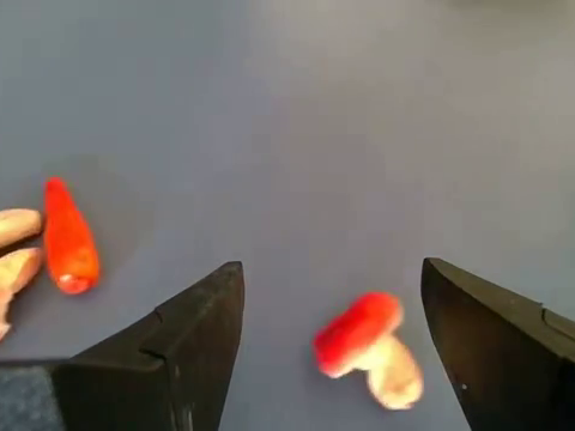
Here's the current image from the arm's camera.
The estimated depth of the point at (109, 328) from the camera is 0.13 m.
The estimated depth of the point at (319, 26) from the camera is 0.28 m.
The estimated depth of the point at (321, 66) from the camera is 0.24 m.
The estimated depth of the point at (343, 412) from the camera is 0.12 m.
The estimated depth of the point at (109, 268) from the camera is 0.14 m.
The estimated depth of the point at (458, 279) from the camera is 0.09 m.
